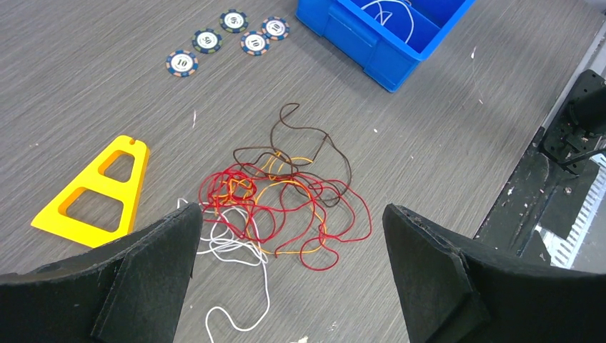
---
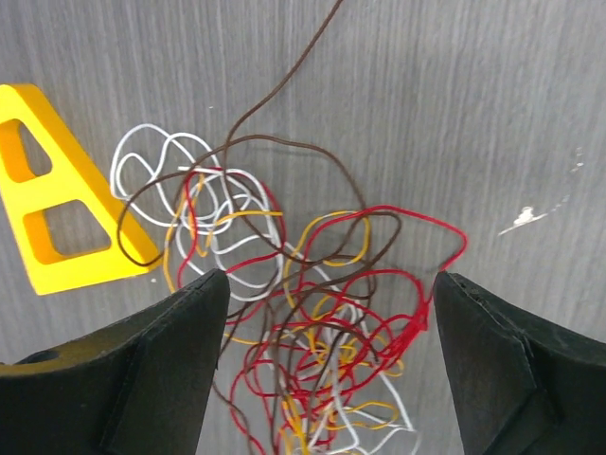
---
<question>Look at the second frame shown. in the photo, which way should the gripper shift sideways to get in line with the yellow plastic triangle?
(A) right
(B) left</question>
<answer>(B)</answer>
